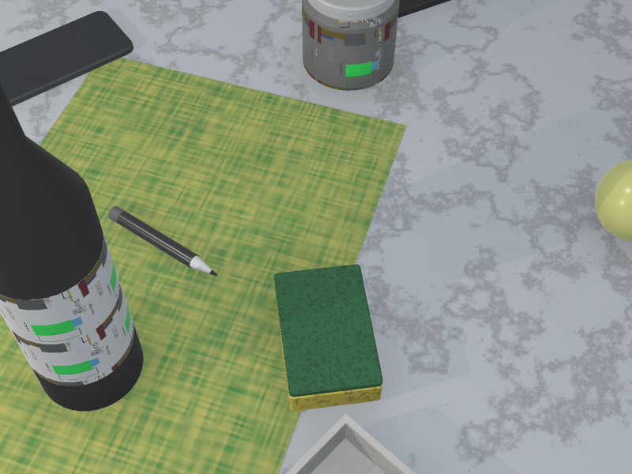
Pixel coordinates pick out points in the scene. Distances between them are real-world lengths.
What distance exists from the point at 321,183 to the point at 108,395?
0.840ft

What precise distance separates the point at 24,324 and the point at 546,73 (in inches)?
21.27

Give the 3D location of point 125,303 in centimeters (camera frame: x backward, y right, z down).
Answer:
(-58.8, -12.9, 4.5)

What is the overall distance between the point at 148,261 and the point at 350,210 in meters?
0.17

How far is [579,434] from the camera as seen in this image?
61.5 cm

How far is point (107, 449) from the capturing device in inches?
23.91

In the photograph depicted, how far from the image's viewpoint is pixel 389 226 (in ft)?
2.37

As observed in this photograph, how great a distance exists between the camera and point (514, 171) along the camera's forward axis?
75.8 centimetres

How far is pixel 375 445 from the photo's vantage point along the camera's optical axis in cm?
57.8

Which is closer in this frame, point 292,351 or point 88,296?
point 88,296

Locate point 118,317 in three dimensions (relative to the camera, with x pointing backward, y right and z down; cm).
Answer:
(-57.3, -13.0, 5.3)

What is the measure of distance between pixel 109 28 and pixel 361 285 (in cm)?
39.5

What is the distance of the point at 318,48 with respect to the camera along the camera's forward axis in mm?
781

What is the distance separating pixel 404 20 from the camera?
2.869 ft

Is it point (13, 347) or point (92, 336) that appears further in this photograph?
point (13, 347)

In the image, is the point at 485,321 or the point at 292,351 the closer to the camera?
the point at 292,351

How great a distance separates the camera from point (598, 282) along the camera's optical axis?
69.0 centimetres
